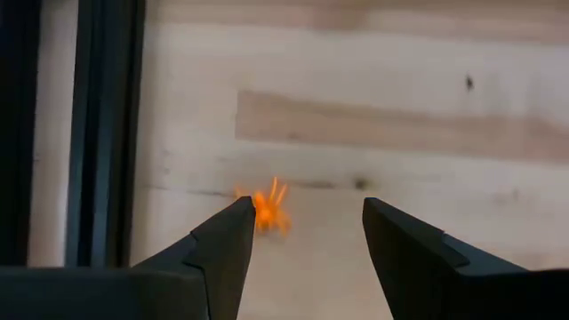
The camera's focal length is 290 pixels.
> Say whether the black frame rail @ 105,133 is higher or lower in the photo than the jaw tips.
higher
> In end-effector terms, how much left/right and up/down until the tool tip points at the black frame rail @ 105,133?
left by 0.090 m; up by 0.024 m
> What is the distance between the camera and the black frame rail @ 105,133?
around 0.126 m
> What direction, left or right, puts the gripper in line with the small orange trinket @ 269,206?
left
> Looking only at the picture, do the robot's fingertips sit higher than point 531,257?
yes
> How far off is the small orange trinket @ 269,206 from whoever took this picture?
around 0.141 m
